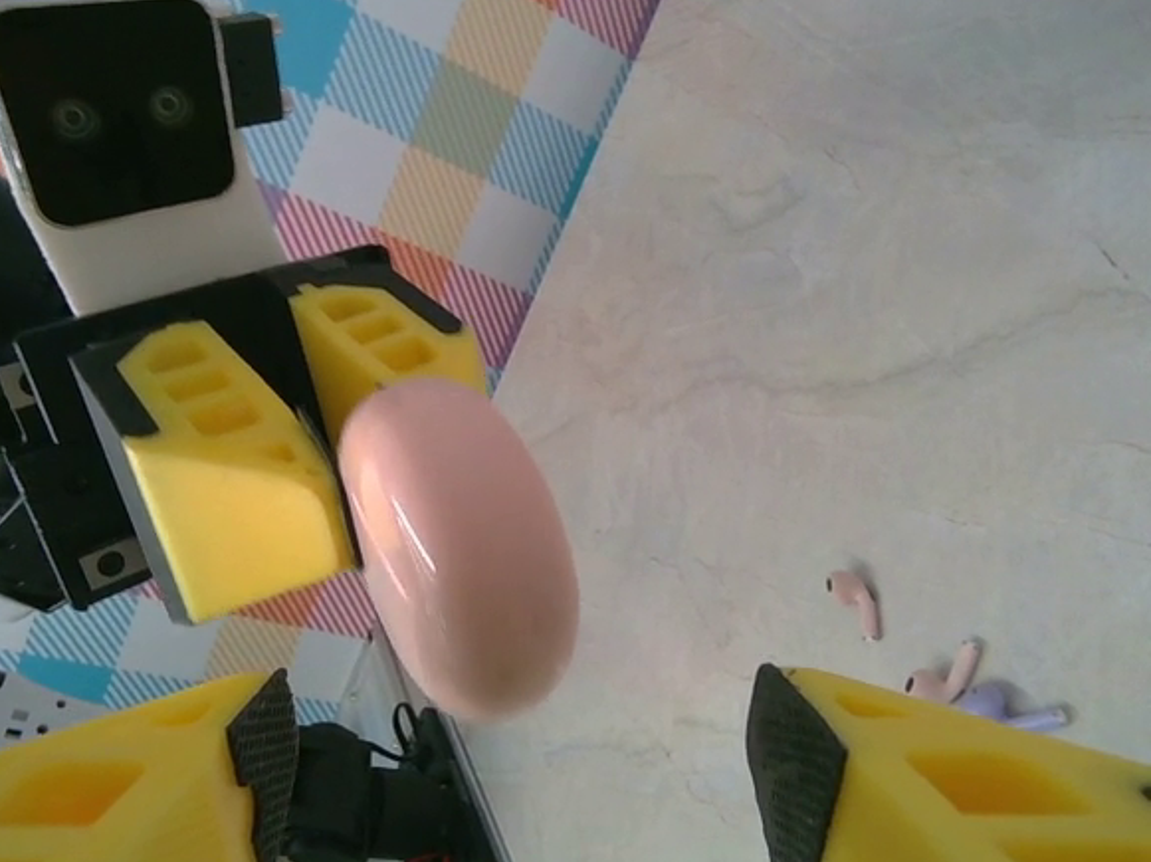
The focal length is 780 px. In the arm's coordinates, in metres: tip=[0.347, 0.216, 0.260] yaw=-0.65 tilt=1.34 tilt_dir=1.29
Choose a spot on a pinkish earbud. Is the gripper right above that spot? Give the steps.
Pinkish earbud: pixel (844, 583)
Spot straight below the gripper: right of the picture
Offset right in the picture ≈ -0.110 m
Offset up in the picture ≈ 0.128 m
Picture right, in the arm's axes = (cos(yaw), sin(yaw)) = (cos(-0.65), sin(-0.65)) = (0.796, -0.605)
Picture up, in the arm's axes = (-sin(yaw), cos(yaw)) = (0.605, 0.796)
Move = offset right × picture right + offset up × picture up = -0.110 × (0.796, -0.605) + 0.128 × (0.605, 0.796) = (-0.010, 0.168) m
Target = tip + move = (0.347, 0.216) + (-0.010, 0.168) = (0.337, 0.384) m
Length of the move = √((-0.010)² + 0.168²) = 0.168 m
Lined up (within 0.02 m)? 0.168 ≥ 0.02, so no
